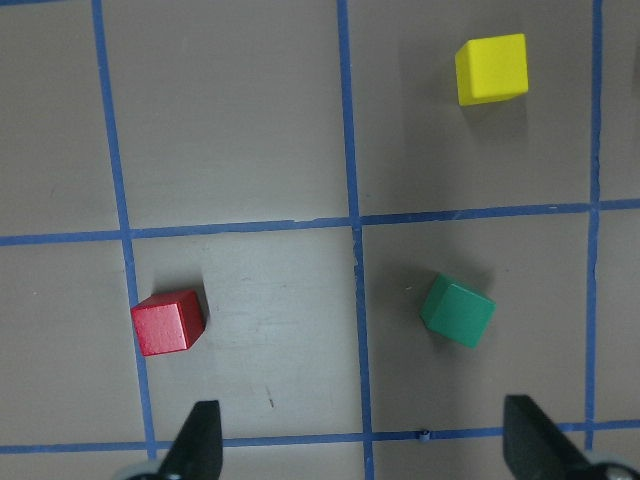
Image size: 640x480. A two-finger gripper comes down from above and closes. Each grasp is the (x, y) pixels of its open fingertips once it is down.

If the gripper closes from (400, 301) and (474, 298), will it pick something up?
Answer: No

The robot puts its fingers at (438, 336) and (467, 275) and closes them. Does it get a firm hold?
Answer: Yes

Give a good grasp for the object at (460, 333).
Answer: [[434, 337], [474, 275]]

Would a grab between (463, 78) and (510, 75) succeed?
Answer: No

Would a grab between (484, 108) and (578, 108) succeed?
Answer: No

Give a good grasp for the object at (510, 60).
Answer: [[486, 114], [490, 31]]

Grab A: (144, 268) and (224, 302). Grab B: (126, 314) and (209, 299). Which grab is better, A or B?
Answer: B

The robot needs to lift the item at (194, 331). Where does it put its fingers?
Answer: [[130, 322], [210, 312]]

